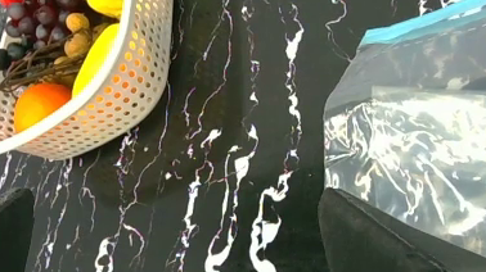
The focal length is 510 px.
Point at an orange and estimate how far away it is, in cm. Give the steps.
Position in the image: (40, 99)
Edges: (14, 117), (63, 84)
Apparent span = sqrt((63 - 14)^2 + (117 - 84)^2) = 59 px
Physical span ≈ 6.3 cm
Depth = focal length * physical span / apparent span = 510 * 6.3 / 59 = 54.5 cm
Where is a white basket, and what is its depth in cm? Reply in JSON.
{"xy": [120, 96], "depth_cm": 45.4}
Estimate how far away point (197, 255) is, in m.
0.387
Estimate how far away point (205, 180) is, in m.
0.416
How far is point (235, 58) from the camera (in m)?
0.455
